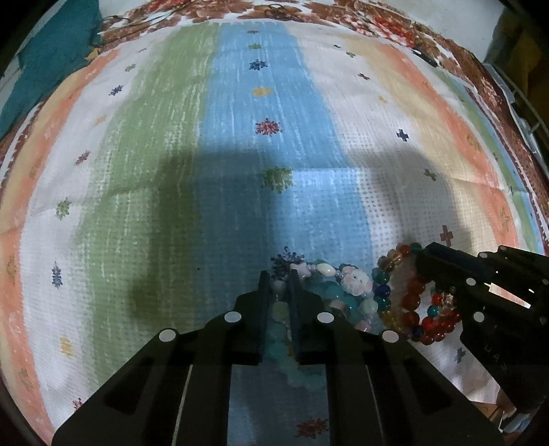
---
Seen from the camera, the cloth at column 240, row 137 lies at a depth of 0.15m.
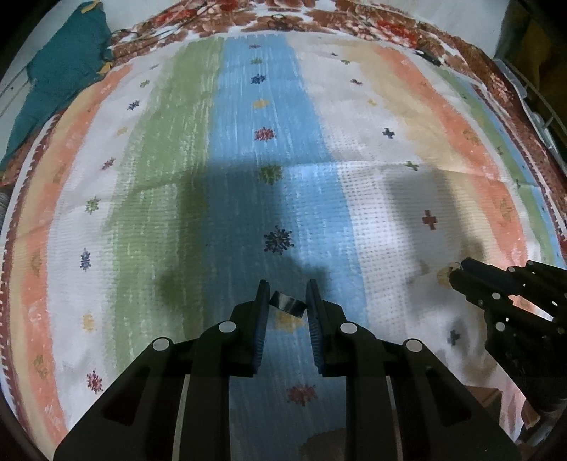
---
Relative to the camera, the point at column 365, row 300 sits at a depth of 0.15m.
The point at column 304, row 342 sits 0.14m from the camera.
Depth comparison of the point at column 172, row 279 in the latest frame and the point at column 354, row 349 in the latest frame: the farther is the point at column 172, row 279 in the latest frame.
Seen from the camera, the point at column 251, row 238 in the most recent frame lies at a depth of 0.16m.
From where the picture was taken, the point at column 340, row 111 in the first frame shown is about 0.18m away.
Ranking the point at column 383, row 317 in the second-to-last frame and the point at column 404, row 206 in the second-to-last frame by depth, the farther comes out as the point at column 404, row 206 in the second-to-last frame.
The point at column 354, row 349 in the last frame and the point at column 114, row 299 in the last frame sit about 0.18m from each other.
